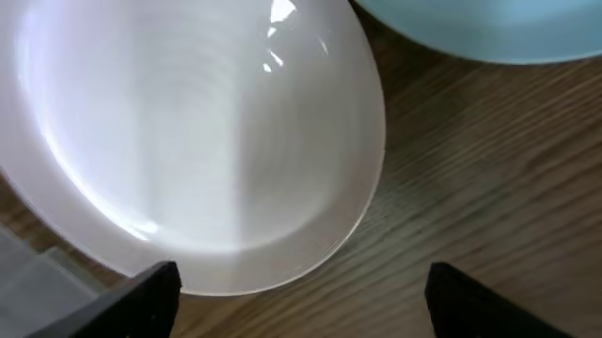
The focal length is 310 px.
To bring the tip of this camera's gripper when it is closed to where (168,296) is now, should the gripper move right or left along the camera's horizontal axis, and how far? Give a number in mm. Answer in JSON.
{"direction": "left", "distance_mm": 38}

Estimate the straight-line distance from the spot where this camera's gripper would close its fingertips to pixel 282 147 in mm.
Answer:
80

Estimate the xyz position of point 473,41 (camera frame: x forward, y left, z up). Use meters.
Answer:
(0.118, -0.069, 0.049)

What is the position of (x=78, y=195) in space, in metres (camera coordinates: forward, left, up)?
(0.189, 0.138, -0.018)

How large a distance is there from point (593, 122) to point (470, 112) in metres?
0.054

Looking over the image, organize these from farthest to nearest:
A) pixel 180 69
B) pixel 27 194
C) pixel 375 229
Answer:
pixel 27 194, pixel 375 229, pixel 180 69

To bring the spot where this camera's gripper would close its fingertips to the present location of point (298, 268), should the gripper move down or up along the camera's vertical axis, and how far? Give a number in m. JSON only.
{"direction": "down", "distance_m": 0.028}

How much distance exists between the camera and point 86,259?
215 millimetres

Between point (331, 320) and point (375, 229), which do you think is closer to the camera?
point (375, 229)

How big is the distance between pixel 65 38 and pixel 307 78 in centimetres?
12.0

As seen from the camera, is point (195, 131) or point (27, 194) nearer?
point (195, 131)

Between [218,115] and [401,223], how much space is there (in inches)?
4.55

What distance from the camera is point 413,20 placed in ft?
0.395

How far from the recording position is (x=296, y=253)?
18.6 centimetres

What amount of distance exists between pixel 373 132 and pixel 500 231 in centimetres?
9.1

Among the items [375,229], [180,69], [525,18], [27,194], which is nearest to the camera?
[525,18]

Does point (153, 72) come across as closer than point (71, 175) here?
Yes

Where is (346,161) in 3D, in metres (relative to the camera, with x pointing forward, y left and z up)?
(0.159, -0.025, 0.003)

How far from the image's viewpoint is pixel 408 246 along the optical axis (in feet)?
0.580

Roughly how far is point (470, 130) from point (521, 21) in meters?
0.048

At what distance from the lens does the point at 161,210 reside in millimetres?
187

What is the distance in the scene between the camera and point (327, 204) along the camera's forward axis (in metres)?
0.171

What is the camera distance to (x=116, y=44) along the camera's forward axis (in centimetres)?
14.5

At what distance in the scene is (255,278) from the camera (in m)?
0.198

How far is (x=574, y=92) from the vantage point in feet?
0.434

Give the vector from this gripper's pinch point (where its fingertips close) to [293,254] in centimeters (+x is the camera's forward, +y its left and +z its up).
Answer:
(9.2, 0.2, -1.8)

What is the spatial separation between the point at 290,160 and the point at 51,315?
247 millimetres
